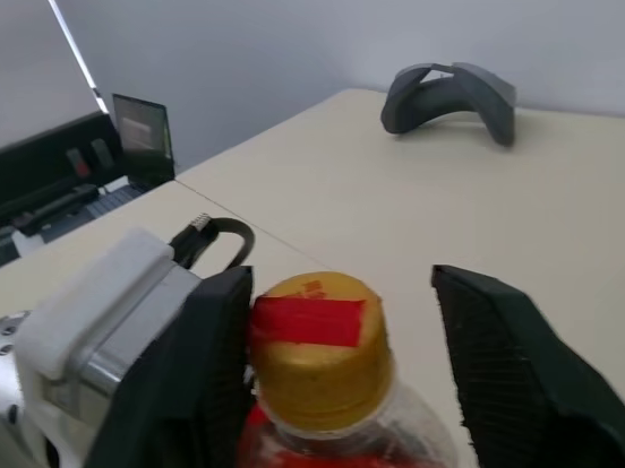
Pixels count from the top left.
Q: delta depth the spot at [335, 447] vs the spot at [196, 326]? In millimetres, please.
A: Depth difference is 22mm.
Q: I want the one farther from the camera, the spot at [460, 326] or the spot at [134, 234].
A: the spot at [134, 234]
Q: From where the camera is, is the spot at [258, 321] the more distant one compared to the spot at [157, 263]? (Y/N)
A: N
